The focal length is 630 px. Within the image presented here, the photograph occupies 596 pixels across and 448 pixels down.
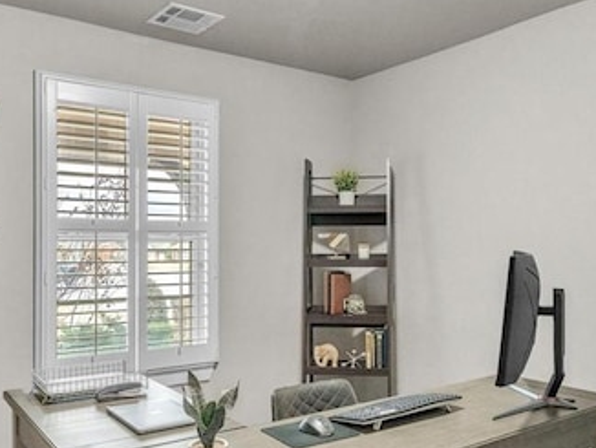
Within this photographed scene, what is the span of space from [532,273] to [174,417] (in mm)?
1331

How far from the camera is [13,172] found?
3.35 metres

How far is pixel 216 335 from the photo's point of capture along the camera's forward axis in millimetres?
3903

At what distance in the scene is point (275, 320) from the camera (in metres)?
4.23

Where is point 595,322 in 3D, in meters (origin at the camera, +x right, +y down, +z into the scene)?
(1.49, 0.50, 3.06)

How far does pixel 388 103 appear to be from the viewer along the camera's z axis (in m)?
4.35

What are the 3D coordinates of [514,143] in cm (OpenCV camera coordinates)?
(122, -45, 350)

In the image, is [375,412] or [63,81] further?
[63,81]

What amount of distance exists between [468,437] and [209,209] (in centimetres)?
244

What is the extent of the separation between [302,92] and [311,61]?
0.27m

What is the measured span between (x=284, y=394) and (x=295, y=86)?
2464 millimetres

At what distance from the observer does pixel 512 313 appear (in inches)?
78.7

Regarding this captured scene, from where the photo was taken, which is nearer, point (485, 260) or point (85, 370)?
point (85, 370)

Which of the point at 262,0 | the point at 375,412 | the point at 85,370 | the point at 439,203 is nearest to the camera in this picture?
the point at 375,412

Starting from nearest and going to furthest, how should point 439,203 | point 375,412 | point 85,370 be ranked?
point 375,412, point 85,370, point 439,203

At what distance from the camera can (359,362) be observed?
4.03m

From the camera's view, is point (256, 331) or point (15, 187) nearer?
point (15, 187)

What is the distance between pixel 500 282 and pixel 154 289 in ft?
6.58

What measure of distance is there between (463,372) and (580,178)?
1335 millimetres

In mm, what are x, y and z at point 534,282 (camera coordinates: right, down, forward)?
(846, 210, 2196)

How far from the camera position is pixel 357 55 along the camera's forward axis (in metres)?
4.08

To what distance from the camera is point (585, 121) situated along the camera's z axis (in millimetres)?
3156

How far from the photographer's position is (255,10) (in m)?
3.34
